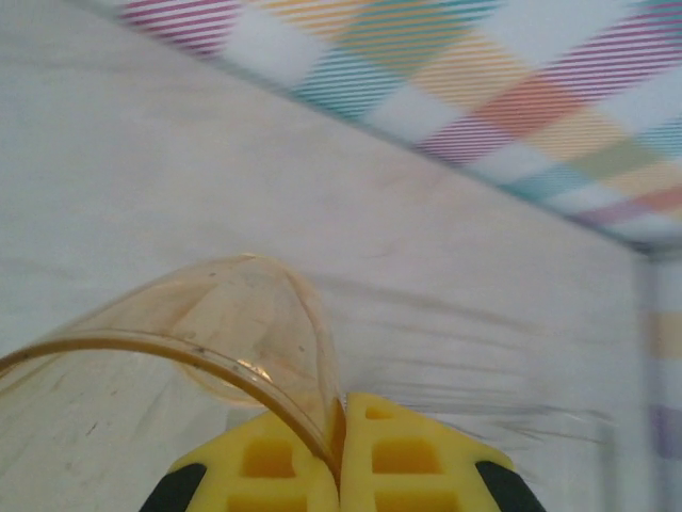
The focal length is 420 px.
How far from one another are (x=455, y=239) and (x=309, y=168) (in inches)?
8.59

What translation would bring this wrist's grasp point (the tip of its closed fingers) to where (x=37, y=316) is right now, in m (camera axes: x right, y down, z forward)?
(-0.220, 0.008, 0.212)

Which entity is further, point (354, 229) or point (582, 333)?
point (582, 333)

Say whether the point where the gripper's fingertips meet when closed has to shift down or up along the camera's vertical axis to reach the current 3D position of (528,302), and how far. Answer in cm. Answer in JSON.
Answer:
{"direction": "down", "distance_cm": 2.9}

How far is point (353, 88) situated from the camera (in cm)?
44.2

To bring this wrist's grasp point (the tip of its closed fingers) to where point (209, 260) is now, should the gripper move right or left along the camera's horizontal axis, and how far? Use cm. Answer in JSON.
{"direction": "left", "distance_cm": 11.3}

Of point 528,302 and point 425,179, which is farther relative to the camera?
point 528,302

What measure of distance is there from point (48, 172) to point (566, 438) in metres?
0.70

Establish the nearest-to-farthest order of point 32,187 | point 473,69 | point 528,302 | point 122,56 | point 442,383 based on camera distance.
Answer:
point 32,187, point 122,56, point 473,69, point 442,383, point 528,302

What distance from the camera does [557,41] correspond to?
35.9cm

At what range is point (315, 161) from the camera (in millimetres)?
450

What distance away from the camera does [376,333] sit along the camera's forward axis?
45.5 cm

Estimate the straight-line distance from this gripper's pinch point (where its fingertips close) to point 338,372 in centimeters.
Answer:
33.9

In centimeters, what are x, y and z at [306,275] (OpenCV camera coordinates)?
(-2.9, 1.8, 42.2)

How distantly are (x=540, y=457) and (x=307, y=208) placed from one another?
0.46 m

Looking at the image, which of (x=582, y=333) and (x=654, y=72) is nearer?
(x=654, y=72)

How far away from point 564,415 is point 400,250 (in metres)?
0.36

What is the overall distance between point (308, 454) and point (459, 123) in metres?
0.48

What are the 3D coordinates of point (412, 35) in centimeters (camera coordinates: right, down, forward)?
(6.9, -19.6, 36.7)

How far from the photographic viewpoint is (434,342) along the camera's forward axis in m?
0.49

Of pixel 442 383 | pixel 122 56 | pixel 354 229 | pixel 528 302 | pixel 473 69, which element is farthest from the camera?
pixel 528 302

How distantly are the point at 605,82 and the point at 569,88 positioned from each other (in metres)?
0.03

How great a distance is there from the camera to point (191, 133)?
1.262ft

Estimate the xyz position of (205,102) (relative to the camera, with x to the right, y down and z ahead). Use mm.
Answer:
(-123, -147, 396)

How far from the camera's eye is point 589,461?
61.1 centimetres

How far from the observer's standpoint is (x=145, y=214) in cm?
35.4

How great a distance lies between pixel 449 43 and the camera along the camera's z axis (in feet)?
1.22
